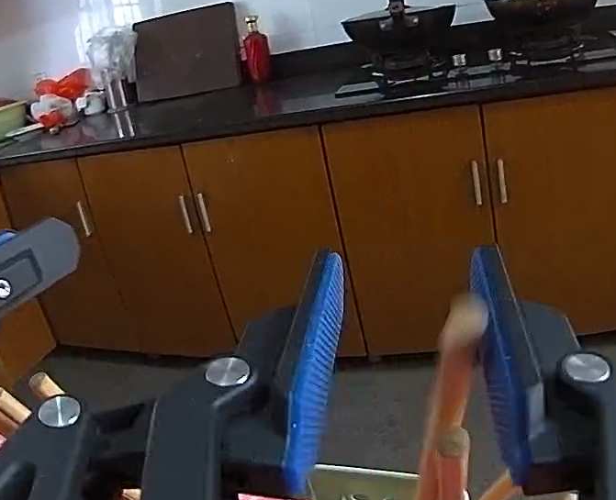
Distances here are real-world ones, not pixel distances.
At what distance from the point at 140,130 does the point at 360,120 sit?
65.5cm

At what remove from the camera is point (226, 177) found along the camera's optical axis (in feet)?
4.755

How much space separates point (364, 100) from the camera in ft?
4.221

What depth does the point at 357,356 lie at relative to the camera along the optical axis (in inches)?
63.41

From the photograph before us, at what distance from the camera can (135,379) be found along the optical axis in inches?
70.44

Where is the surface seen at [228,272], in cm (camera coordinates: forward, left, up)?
(157.8, 22.3, -6.8)

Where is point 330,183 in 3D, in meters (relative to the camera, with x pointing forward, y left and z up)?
(1.381, -0.054, 0.161)

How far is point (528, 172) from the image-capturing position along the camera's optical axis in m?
1.239

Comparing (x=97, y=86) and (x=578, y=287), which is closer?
(x=578, y=287)

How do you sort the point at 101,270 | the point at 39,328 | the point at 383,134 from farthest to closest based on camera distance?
the point at 39,328
the point at 101,270
the point at 383,134

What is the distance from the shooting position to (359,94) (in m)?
1.342

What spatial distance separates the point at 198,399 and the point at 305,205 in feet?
4.421

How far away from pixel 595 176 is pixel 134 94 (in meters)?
1.604

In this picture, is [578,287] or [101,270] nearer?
[578,287]

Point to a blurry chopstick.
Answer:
(454,396)

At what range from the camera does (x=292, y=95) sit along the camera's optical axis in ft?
4.954

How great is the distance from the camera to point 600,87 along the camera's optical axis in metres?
1.108

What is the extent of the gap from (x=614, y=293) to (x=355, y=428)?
752 millimetres
